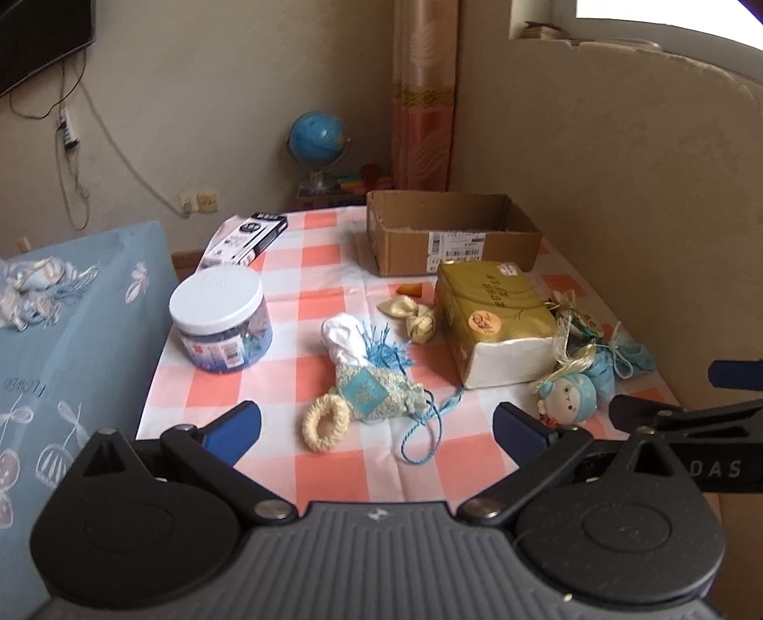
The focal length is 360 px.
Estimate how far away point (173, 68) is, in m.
0.91
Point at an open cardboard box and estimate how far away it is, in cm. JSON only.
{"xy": [450, 233], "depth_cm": 42.2}
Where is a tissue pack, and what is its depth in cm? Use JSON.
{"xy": [496, 319], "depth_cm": 30.6}
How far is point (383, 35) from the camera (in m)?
0.99
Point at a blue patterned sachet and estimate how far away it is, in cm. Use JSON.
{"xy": [379, 393], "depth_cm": 28.5}
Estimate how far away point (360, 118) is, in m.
1.20
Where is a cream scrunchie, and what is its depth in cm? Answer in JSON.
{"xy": [326, 422], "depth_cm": 28.8}
